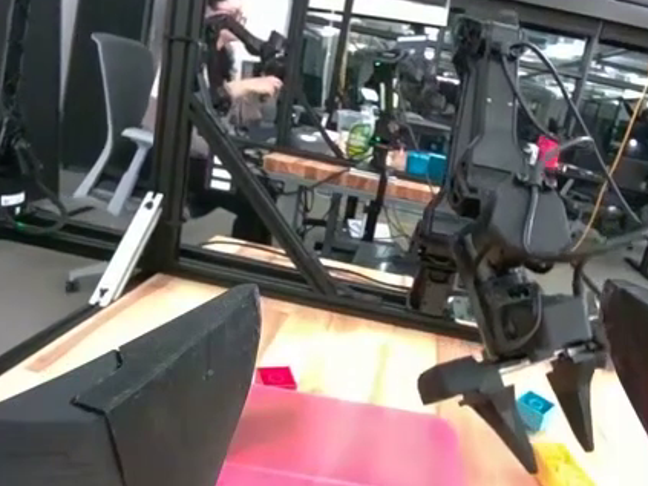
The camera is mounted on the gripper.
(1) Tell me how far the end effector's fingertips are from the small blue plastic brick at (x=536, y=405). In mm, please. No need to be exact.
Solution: 437
